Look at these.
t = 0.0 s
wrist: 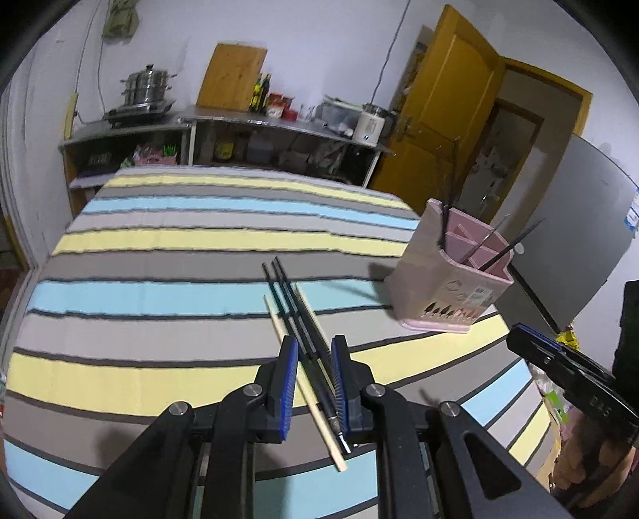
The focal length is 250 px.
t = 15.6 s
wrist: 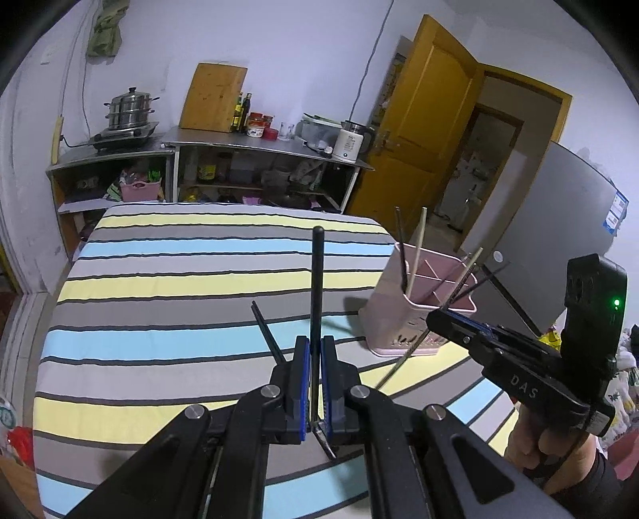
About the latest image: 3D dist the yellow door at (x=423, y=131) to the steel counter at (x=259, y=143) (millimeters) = 1140
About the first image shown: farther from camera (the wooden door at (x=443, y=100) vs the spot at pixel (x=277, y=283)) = wooden door at (x=443, y=100)
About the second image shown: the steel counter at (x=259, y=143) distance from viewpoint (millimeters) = 1122
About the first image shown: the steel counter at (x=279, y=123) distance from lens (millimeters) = 1039
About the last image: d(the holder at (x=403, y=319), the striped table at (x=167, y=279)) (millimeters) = 351
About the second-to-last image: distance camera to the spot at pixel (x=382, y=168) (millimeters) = 1438
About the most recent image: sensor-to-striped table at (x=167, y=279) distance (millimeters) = 333
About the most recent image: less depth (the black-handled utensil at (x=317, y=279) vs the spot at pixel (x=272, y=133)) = black-handled utensil at (x=317, y=279)
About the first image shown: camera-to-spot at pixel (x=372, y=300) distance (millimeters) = 318
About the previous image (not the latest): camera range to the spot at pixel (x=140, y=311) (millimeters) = 203
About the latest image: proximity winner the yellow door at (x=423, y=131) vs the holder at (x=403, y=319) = holder
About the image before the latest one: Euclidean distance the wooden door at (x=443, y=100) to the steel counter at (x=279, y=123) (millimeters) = 1111
